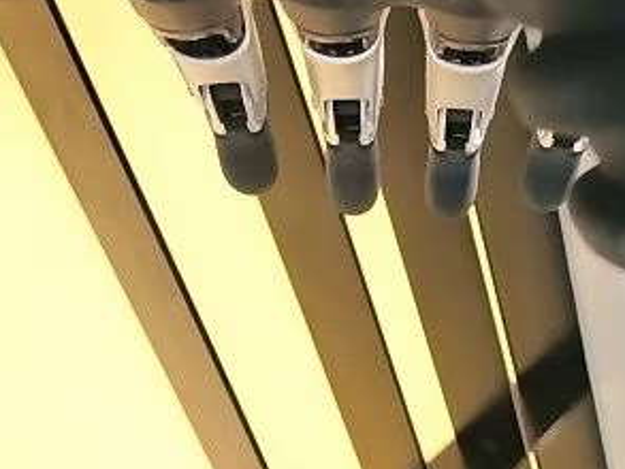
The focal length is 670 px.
Compare pixel column 346, row 116 with pixel column 613, row 58: which one is closer to the camera?
pixel column 613, row 58
Depth to pixel column 446, row 131, please. I need it in centimeters.
16.8
what is distance of pixel column 440, row 88 to the camera
I need it in centimeters.
15.9
Tell me how far into the scene pixel column 231, row 118 sits, measured from the camera. I need it in centimeters.
14.7
Straight-line distance, pixel column 440, row 88 to pixel column 231, row 118? I need it in centimeters.
4.9
Pixel column 346, row 116 to pixel column 613, row 58, how far? I need it in centimeters.
11.0
